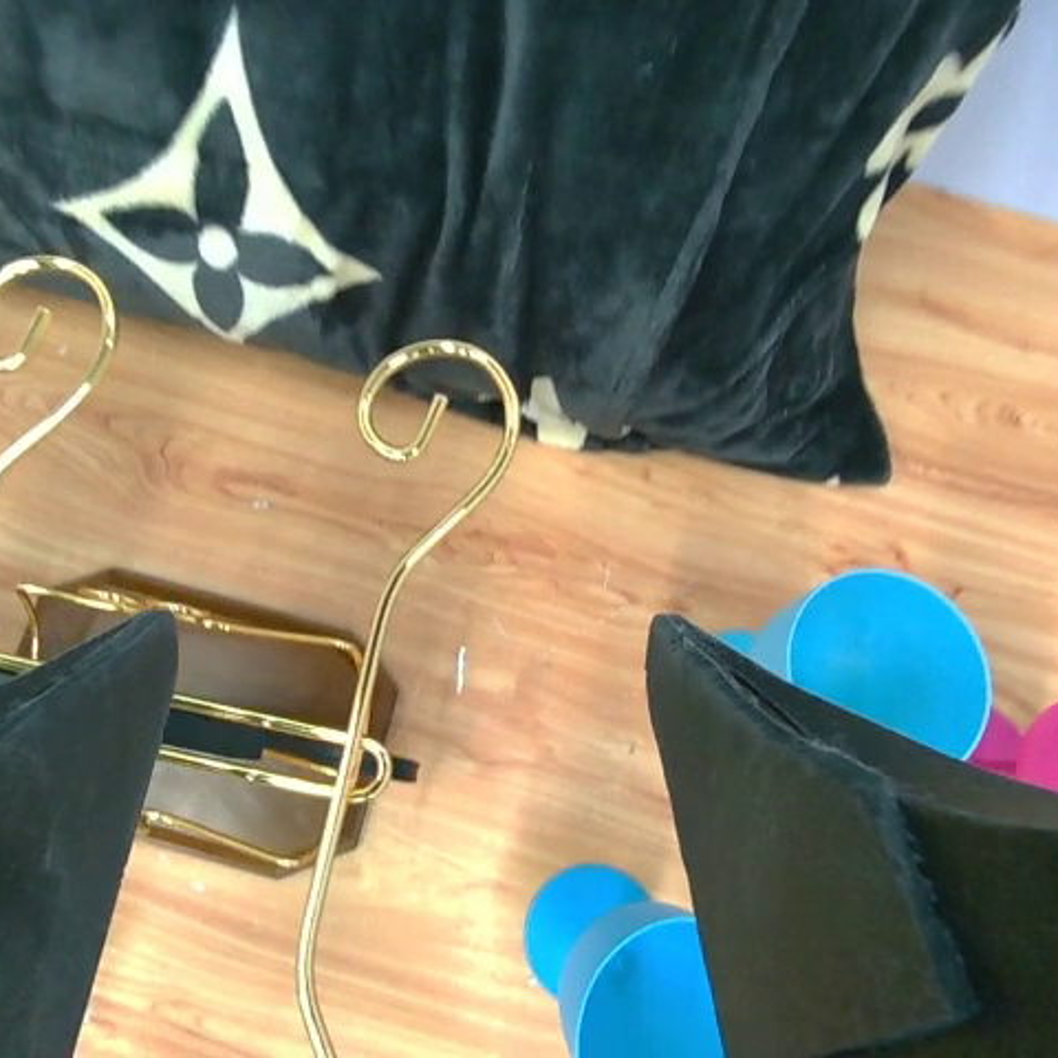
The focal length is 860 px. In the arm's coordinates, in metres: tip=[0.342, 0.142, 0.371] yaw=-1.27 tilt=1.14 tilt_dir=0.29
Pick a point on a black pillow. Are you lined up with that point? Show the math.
Black pillow: at (624, 197)
Where the gripper would land if lowered straight down: (419, 728)
Error right in the picture: about 0.075 m
Error up in the picture: about 0.180 m
Picture right, in the arm's axes = (cos(yaw), sin(yaw)) = (cos(-1.27), sin(-1.27)) = (0.296, -0.955)
Picture up, in the arm's axes = (-sin(yaw), cos(yaw)) = (0.955, 0.296)
Move = error right * picture right + error up * picture up = 0.075 * (0.296, -0.955) + 0.180 * (0.955, 0.296) = (0.194, -0.018) m
New position = tip + move = (0.342, 0.142) + (0.194, -0.018) = (0.536, 0.124) m
Distance to move = sqrt(0.194^2 + (-0.018)^2) = 0.195 m
Lined up (within 0.02 m)? 0.195 >= 0.02, so no
